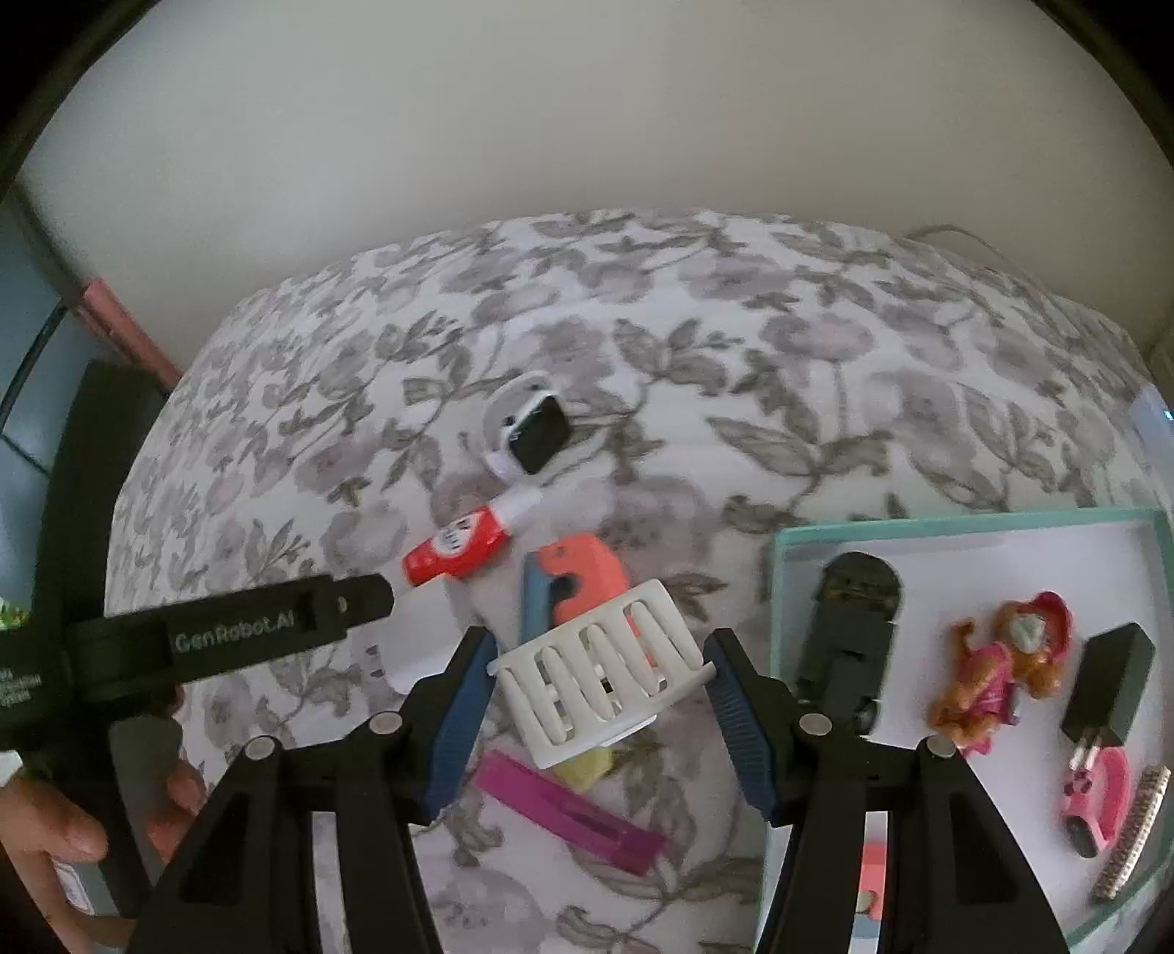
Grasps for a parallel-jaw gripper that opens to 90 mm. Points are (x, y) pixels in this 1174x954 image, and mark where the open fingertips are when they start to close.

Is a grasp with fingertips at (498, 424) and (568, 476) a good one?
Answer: Yes

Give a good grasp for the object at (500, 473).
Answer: [[465, 489], [595, 398]]

